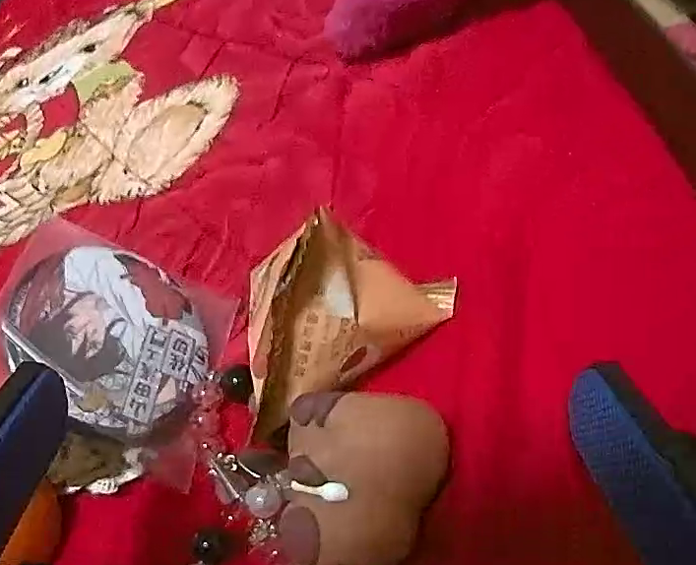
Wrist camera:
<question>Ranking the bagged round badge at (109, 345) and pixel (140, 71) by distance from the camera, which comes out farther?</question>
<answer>pixel (140, 71)</answer>
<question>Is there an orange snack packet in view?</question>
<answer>yes</answer>
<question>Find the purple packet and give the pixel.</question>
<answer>not in this picture</answer>
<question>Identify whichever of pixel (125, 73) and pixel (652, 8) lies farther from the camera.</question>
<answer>pixel (125, 73)</answer>
